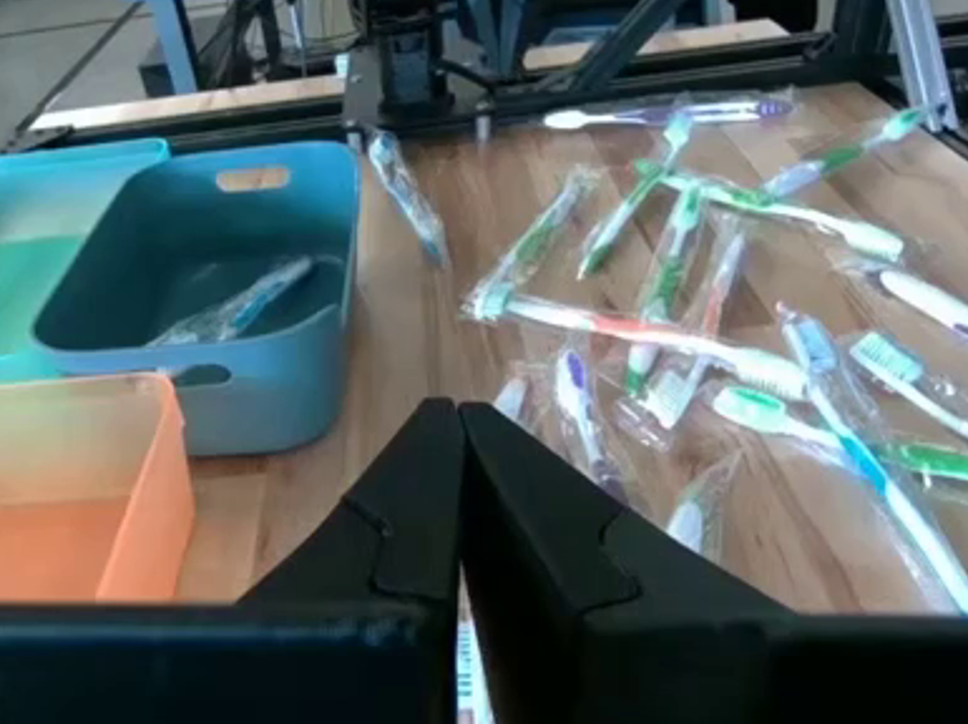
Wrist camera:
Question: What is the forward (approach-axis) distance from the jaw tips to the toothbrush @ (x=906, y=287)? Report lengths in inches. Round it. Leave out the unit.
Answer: 12

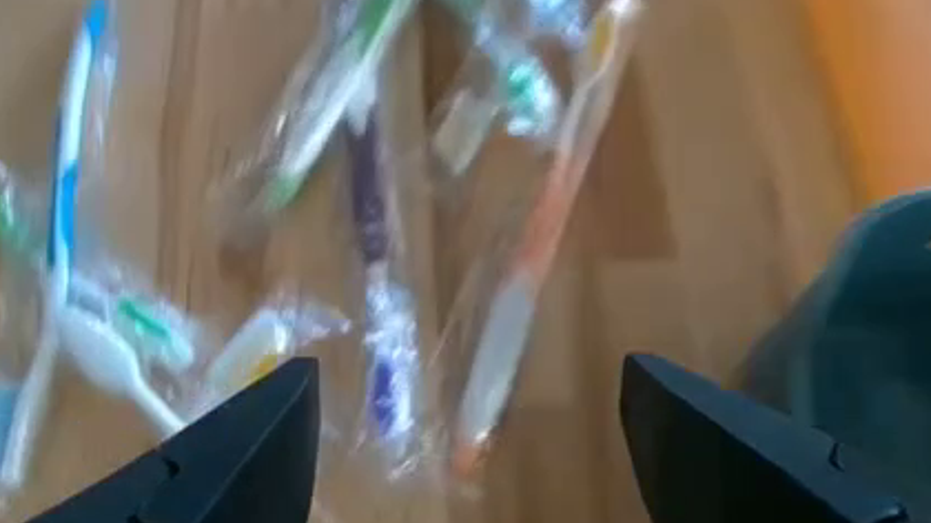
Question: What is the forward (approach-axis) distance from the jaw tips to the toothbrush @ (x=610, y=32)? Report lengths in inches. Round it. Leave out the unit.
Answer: 7

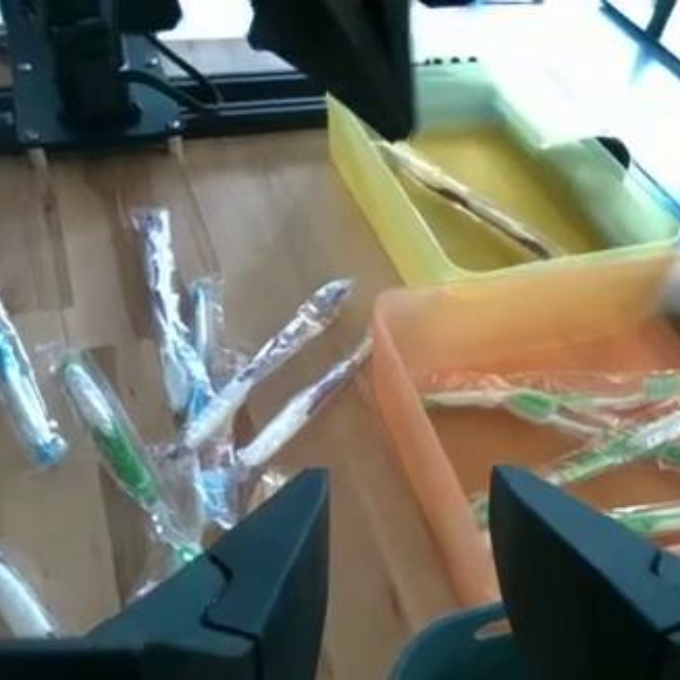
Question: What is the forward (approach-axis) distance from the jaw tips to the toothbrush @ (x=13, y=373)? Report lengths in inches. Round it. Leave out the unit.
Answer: 10

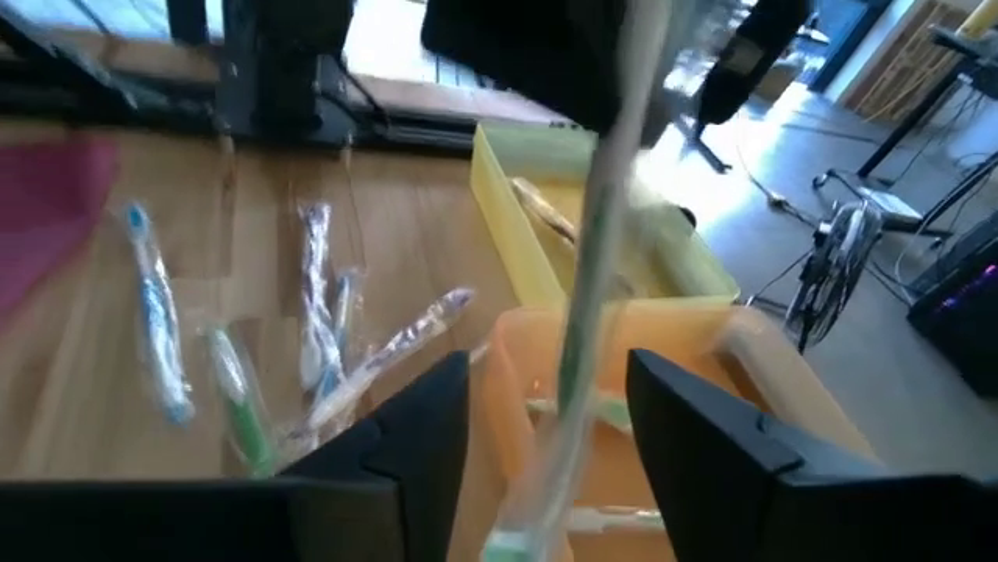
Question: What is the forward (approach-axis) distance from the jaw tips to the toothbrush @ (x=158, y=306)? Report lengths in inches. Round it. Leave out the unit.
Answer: 8

